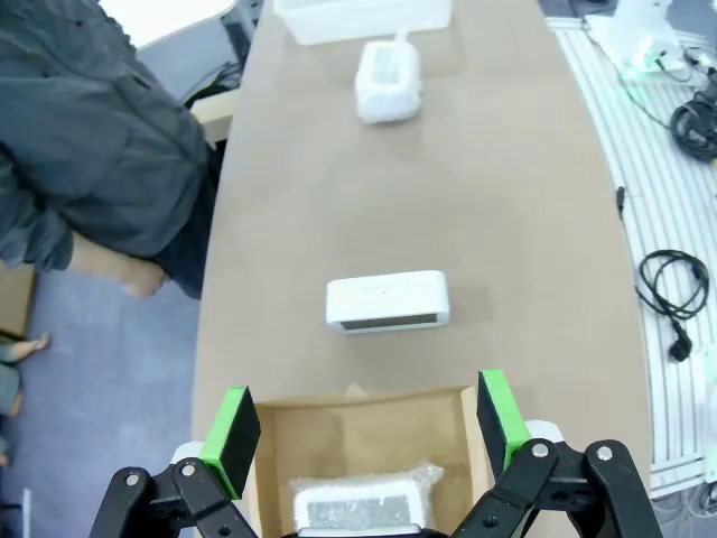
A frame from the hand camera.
In camera coordinates, the spot at (124, 168) has a depth of 23.1 inches.
In camera coordinates, the spot at (441, 103) has a depth of 23.4 inches.
In camera coordinates, the spot at (370, 293) has a depth of 17.3 inches.
In camera coordinates, the spot at (658, 201) has a depth of 24.0 inches.
